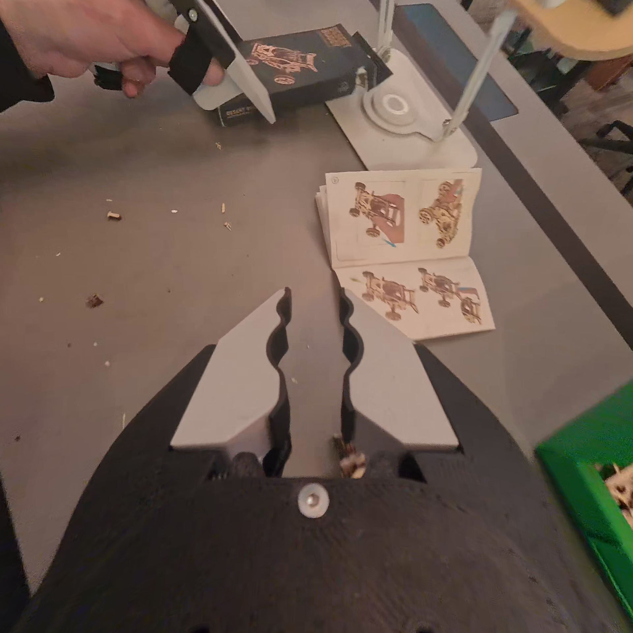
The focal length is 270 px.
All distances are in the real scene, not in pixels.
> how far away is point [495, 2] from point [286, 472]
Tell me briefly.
3.115 m or so.
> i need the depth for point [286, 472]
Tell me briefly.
Estimated at 0.208 m.
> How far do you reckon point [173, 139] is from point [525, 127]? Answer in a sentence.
The distance is about 0.491 m.
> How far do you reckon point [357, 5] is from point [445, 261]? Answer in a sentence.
I get 0.446 m.
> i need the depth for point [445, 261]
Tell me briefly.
Looks like 0.292 m.
